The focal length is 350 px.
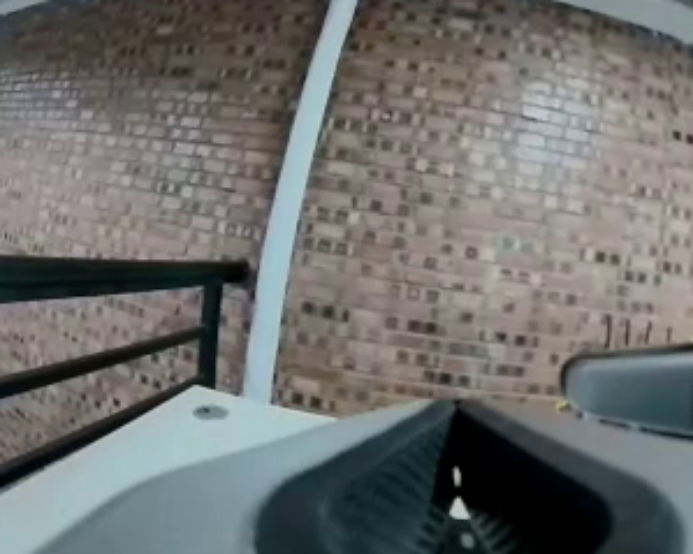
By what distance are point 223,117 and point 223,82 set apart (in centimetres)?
16.2

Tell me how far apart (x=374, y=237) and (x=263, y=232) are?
1.392ft

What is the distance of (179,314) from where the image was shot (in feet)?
4.65

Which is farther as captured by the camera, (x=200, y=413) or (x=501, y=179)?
(x=501, y=179)

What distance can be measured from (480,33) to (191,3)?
4.511 ft

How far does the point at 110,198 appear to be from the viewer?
1.48 metres

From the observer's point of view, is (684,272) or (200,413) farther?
(684,272)

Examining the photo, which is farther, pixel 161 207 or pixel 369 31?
pixel 161 207

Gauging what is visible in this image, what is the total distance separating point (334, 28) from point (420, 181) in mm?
655

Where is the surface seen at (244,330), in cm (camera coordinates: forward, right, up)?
(135.6, -38.7, -20.3)

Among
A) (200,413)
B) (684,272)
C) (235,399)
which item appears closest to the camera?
(200,413)

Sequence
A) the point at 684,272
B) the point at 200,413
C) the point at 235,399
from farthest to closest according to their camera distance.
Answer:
the point at 684,272
the point at 235,399
the point at 200,413

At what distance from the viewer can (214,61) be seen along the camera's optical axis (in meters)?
1.36

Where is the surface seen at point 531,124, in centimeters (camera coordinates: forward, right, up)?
(110.0, 67.9, 57.5)

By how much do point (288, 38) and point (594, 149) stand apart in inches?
52.73

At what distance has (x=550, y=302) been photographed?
112.0cm

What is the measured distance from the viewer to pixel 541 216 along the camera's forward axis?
43.80 inches

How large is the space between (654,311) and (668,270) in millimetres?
181

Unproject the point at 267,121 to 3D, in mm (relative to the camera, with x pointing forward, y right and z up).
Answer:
(1320, -330, 600)

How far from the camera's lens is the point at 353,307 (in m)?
1.28

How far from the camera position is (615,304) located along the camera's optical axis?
3.488ft

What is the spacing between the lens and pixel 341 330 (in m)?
1.29

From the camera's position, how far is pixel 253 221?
1.34 metres
